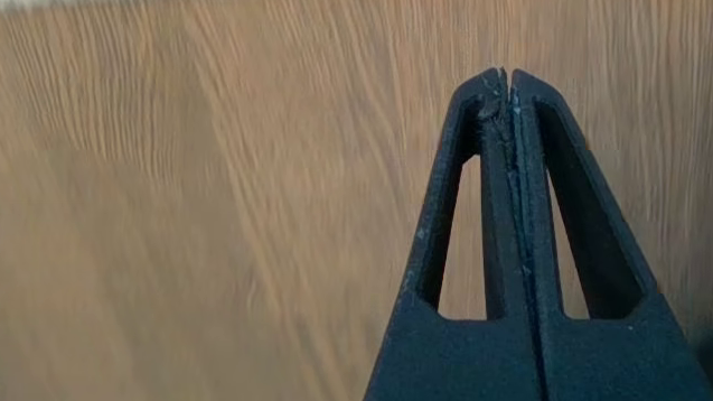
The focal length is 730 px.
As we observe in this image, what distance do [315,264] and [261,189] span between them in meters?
0.077

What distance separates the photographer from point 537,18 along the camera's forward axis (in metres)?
0.437

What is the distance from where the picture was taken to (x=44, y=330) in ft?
2.196

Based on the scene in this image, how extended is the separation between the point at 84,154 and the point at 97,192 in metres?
0.034

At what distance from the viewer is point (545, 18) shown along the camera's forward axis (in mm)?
436

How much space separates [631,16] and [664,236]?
6.92 inches

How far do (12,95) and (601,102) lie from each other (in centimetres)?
40.8

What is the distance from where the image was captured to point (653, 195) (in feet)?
1.629

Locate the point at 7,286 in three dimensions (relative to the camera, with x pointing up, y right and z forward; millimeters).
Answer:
(-69, -286, 646)

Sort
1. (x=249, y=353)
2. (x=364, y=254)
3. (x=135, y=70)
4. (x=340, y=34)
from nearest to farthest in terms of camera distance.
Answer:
(x=340, y=34), (x=135, y=70), (x=364, y=254), (x=249, y=353)

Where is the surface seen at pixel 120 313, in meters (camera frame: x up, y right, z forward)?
(-0.093, -0.195, 0.643)

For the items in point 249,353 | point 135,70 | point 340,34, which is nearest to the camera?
point 340,34

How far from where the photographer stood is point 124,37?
0.492m

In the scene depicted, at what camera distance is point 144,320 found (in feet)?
2.114

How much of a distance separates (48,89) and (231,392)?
0.309m

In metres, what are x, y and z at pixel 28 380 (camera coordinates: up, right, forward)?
(-0.160, -0.293, 0.709)

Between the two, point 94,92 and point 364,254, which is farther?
point 364,254

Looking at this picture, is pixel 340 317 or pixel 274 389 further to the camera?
pixel 274 389

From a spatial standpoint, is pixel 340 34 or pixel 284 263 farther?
pixel 284 263

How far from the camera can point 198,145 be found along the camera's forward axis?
534mm

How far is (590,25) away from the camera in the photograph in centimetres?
43.3

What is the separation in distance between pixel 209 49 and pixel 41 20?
0.366 feet

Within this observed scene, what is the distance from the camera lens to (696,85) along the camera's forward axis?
0.445 m
